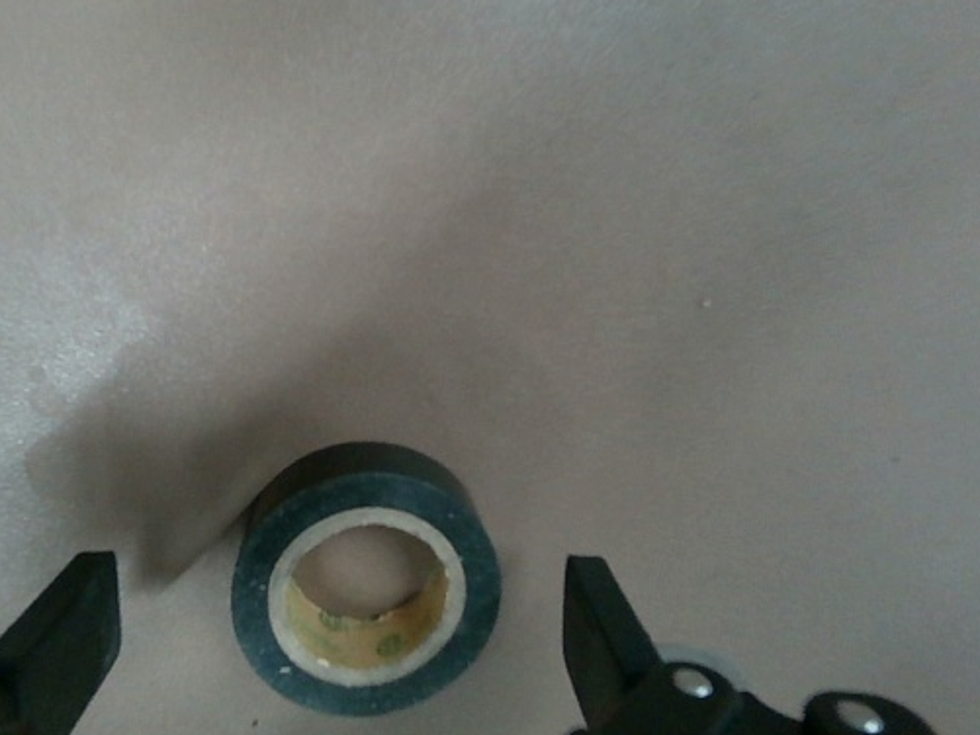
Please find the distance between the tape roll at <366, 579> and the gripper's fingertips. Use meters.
0.008 m
